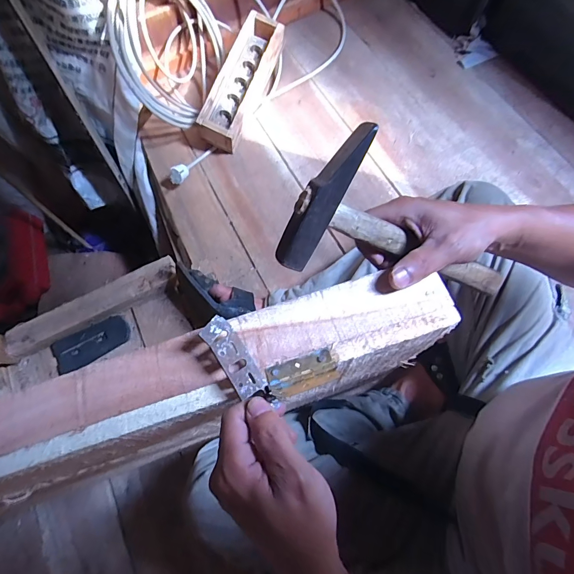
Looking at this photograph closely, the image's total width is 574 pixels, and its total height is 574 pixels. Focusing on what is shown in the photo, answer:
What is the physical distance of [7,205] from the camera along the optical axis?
1.106 metres

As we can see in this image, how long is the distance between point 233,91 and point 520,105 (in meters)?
0.648

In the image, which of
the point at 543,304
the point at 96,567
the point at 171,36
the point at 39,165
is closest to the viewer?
the point at 543,304

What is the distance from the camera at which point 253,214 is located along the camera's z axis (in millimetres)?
782

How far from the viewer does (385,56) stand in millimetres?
869

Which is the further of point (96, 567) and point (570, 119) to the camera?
point (570, 119)

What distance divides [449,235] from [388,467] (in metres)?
0.314

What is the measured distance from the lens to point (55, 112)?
811 millimetres

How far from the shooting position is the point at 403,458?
17.88 inches

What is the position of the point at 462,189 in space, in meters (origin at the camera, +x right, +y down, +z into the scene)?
(0.277, -0.154, 0.562)

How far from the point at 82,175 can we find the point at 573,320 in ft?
3.760

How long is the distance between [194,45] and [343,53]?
37.5 centimetres

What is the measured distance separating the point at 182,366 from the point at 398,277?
0.592ft

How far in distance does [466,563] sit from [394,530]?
0.077 meters

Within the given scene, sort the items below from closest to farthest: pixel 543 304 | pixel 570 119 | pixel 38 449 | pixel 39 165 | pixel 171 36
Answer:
1. pixel 38 449
2. pixel 543 304
3. pixel 570 119
4. pixel 171 36
5. pixel 39 165

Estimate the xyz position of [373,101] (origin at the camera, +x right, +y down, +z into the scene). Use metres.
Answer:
(0.205, -0.439, 0.841)

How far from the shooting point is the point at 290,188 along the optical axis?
795 millimetres

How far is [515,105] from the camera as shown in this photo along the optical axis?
31.50 inches

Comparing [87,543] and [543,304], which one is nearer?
[543,304]

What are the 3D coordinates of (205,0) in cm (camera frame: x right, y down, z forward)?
(-19.2, -67.4, 83.4)

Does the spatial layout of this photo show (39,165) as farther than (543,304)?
Yes

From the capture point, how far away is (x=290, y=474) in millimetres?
214

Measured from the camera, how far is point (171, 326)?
2.290 ft
